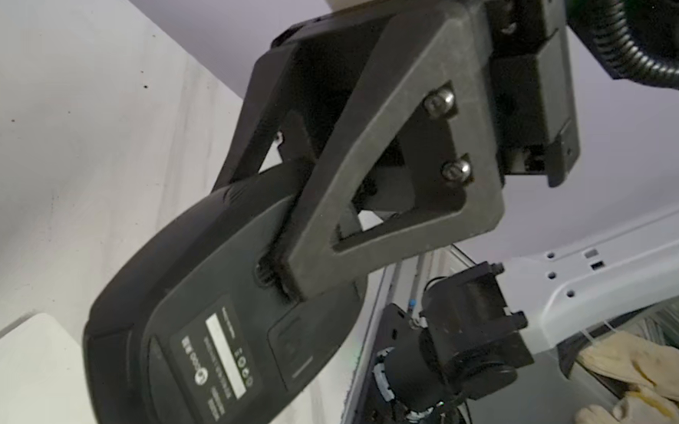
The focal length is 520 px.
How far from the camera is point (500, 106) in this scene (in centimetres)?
17.8

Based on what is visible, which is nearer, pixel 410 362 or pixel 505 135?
pixel 505 135

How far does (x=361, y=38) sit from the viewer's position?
0.175m

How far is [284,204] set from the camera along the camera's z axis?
5.39 inches

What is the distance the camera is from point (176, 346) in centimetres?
11.0

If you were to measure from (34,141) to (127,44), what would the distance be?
0.731ft

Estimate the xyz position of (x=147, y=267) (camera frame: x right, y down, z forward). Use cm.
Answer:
(-4.5, 1.2, 11.5)

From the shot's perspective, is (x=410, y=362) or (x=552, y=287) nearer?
(x=552, y=287)

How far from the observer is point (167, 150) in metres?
0.538

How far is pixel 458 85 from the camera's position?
157 millimetres

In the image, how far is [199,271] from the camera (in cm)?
11.5

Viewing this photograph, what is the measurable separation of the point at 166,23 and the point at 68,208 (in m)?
0.402

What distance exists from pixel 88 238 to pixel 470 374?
1.115 ft

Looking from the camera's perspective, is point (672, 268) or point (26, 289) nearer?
point (26, 289)

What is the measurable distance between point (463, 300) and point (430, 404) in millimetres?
112

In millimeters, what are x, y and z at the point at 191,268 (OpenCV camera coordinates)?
(-34, 12, 114)

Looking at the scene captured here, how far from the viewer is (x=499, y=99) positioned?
0.177 meters

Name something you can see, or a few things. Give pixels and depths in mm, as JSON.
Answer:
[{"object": "mouse", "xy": [207, 359], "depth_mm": 117}]
